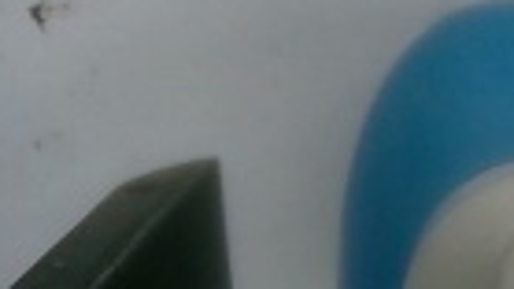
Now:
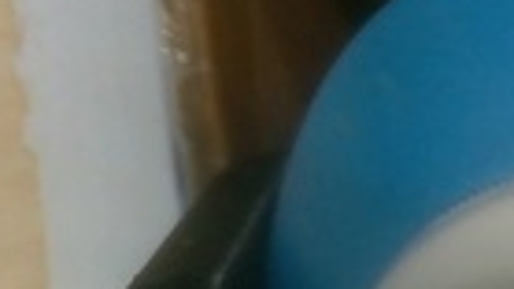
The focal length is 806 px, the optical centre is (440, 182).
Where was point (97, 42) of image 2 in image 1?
out of view
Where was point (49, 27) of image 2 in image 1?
out of view
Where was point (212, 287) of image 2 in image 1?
on the gripper
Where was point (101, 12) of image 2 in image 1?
out of view
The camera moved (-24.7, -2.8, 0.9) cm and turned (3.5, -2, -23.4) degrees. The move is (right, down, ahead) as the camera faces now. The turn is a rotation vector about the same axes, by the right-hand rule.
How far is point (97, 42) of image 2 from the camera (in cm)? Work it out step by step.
In image 1: out of view, so can't triangulate
Depth: about 28.7 cm
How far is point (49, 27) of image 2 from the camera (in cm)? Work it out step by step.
In image 1: out of view, so can't triangulate
Depth: about 28.8 cm
